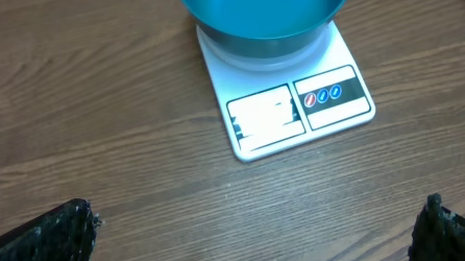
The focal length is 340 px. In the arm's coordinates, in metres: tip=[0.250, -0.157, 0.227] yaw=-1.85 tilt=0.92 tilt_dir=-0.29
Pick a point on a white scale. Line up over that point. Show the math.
White scale: at (294, 97)
Spot straight below the gripper: (254, 253)
Gap right in the picture ≈ 0.039 m
Gap up in the picture ≈ 0.146 m
Picture right, in the arm's axes = (cos(yaw), sin(yaw)) = (cos(-1.85), sin(-1.85)) = (-0.276, -0.961)
Picture up, in the arm's axes = (-sin(yaw), cos(yaw)) = (0.961, -0.276)
Move = gap right * picture right + gap up * picture up = 0.039 * (-0.276, -0.961) + 0.146 * (0.961, -0.276) = (0.130, -0.078) m
New position = tip + move = (0.250, -0.157) + (0.130, -0.078) = (0.380, -0.235) m
Distance to move = sqrt(0.130^2 + (-0.078)^2) = 0.152 m
Already lined up (within 0.02 m)? 0.152 >= 0.02, so no
